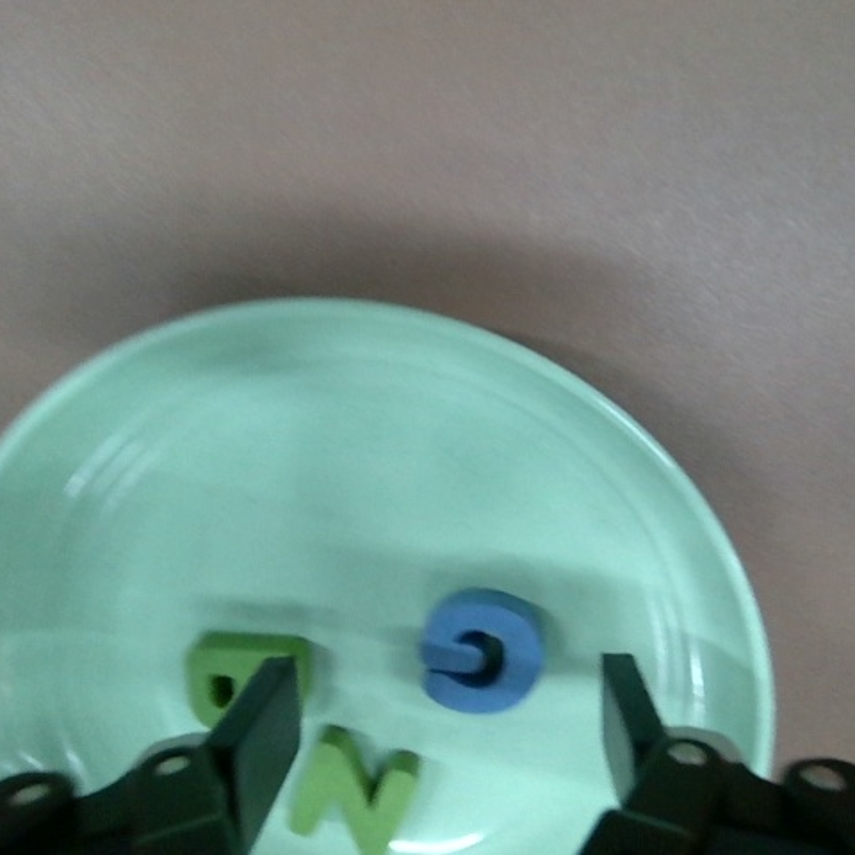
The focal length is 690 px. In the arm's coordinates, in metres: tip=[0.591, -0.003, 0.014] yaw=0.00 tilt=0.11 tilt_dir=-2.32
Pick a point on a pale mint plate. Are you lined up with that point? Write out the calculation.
Pale mint plate: at (367, 444)
Where the gripper would land: (453, 660)
Offset right in the image: about -0.020 m
Offset up in the image: about 0.055 m
Image right, in the arm's axes = (cos(yaw), sin(yaw)) = (cos(0.00), sin(0.00)) = (1.000, 0.000)
Image up, in the arm's axes = (-sin(yaw), cos(yaw)) = (0.000, 1.000)
Move = offset right * image right + offset up * image up = -0.020 * (1.000, 0.000) + 0.055 * (0.000, 1.000) = (-0.020, 0.055) m
Goal = tip + move = (0.591, -0.003) + (-0.020, 0.055) = (0.571, 0.052) m
Distance to move = sqrt((-0.020)^2 + 0.055^2) = 0.059 m
Lined up (within 0.02 m)? 0.059 >= 0.02, so no
